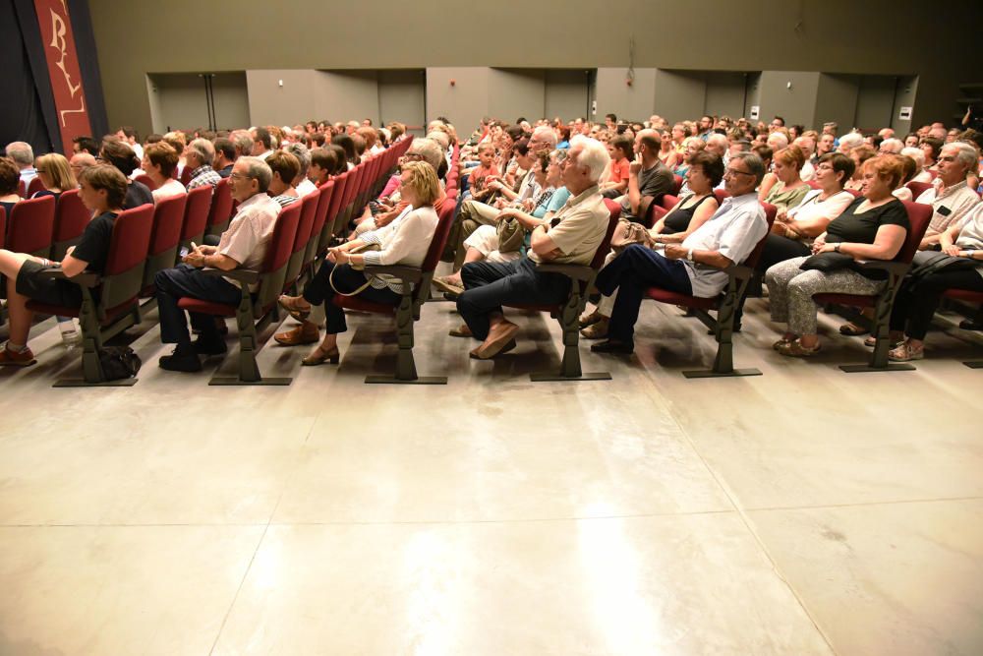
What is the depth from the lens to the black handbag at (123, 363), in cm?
364.3
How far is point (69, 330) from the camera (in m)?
4.131
